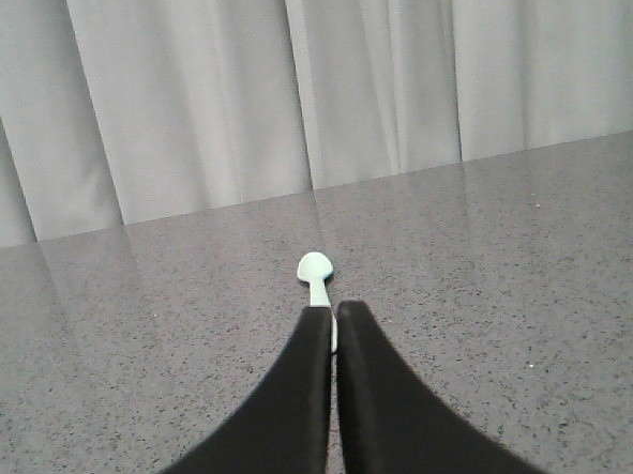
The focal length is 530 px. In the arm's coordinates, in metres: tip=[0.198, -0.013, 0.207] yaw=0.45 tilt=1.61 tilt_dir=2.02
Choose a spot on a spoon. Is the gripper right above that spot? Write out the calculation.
Spoon: at (314, 269)
Spot straight below the gripper: below the image
Error right in the image ~ -0.029 m
Error up in the image ~ 0.325 m
Image right, in the arm's axes = (cos(yaw), sin(yaw)) = (cos(0.45), sin(0.45)) = (0.900, 0.435)
Image up, in the arm's axes = (-sin(yaw), cos(yaw)) = (-0.435, 0.900)
Move = error right * image right + error up * image up = -0.029 * (0.900, 0.435) + 0.325 * (-0.435, 0.900) = (-0.167, 0.280) m
Goal = tip + move = (0.198, -0.013) + (-0.167, 0.280) = (0.031, 0.267) m
Distance to move = sqrt((-0.167)**2 + 0.280**2) = 0.326 m
Lined up (within 0.02 m)? 0.326 >= 0.02, so no
